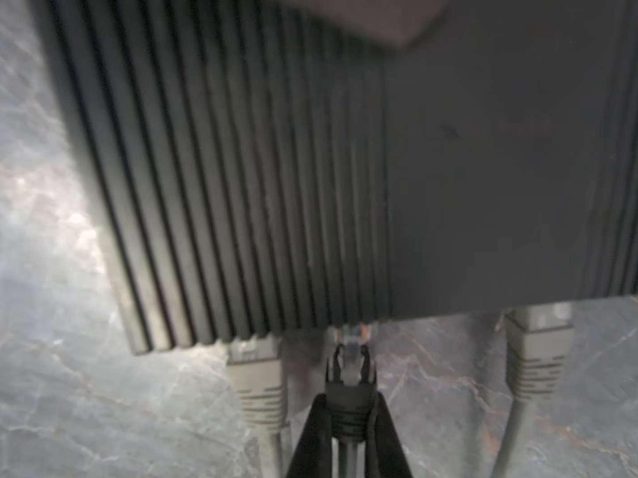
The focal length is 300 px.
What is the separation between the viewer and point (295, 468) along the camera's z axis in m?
0.07

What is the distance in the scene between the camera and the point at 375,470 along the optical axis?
6.5cm

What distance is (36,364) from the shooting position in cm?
9.5

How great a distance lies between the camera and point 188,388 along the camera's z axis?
9.7cm

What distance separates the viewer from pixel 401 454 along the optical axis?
0.07 meters

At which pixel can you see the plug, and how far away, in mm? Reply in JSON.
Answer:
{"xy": [349, 384], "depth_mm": 80}

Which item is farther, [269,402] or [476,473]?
[476,473]

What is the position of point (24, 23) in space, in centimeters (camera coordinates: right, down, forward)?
(-6.3, -4.3, 7.1)

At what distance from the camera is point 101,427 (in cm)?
10.2

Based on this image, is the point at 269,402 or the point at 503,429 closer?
the point at 269,402

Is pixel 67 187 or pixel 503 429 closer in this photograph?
pixel 67 187

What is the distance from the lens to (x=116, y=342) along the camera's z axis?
93 mm

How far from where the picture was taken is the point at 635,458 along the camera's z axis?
10.6 centimetres

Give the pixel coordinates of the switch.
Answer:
[491,166]

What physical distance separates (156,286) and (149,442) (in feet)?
0.26

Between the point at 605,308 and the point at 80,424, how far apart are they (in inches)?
6.66

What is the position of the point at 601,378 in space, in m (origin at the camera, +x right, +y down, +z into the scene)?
(0.097, 0.045, 0.096)

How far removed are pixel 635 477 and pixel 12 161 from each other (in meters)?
0.23

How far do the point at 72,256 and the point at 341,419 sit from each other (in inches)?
3.24
